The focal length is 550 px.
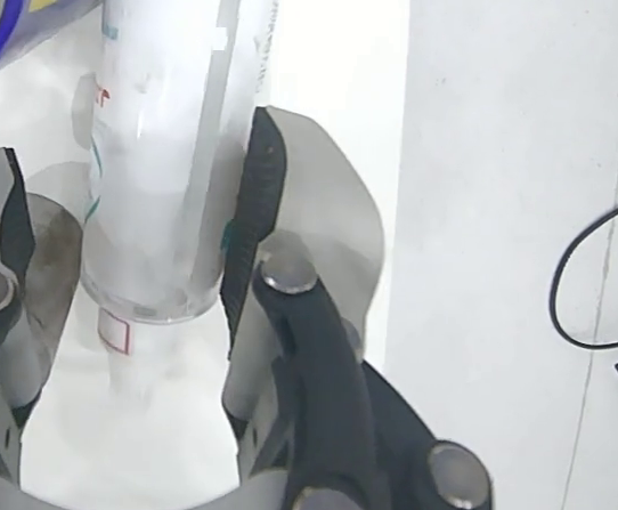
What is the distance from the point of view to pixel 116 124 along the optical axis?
0.306ft

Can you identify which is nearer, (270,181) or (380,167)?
(270,181)

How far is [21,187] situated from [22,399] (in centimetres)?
3.9

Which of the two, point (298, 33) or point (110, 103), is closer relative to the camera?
point (110, 103)

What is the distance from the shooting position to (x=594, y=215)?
90.1 cm

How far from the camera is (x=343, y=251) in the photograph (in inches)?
3.94

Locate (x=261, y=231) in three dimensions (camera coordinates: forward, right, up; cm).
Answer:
(9.8, -0.8, 0.4)

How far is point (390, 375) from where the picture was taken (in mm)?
985

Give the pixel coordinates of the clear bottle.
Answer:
(170, 71)

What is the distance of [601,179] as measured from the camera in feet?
2.865

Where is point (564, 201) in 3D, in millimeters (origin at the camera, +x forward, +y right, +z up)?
(881, 353, 79)

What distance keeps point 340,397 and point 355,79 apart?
0.322ft

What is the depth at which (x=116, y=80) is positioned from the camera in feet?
0.294

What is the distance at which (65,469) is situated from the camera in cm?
21.4

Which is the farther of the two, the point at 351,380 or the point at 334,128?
the point at 334,128

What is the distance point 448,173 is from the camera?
2.701ft

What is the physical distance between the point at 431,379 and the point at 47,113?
0.925 meters

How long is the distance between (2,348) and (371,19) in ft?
0.389
